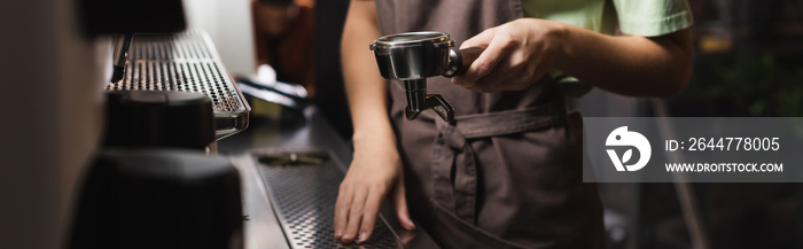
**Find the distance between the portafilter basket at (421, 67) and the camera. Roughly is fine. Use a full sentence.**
The range from the camera to the portafilter basket at (421, 67) is 36 inches.

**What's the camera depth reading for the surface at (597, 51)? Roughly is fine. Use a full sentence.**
The z-distance from the camera to the surface at (597, 51) is 44 inches.

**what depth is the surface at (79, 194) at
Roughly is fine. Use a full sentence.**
The distance from the camera to the surface at (79, 194) is 27 inches.

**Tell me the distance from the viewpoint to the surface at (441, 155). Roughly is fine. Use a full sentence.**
Looking through the camera, the surface at (441, 155) is about 49 inches away.

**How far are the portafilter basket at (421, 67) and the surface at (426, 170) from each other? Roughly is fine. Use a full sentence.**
A string stretched from the portafilter basket at (421, 67) to the surface at (426, 170) would measure 14 inches.

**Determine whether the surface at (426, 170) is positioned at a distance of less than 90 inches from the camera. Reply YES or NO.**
YES

